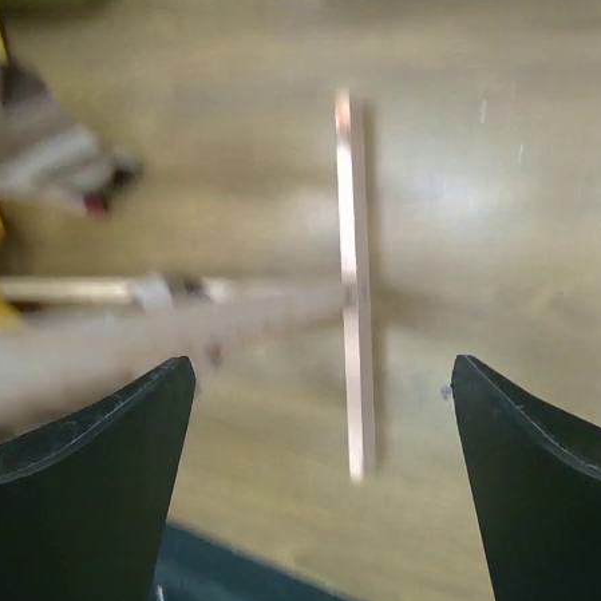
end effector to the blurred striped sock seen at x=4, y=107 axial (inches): 10.2
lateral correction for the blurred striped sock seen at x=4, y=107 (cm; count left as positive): 23.1
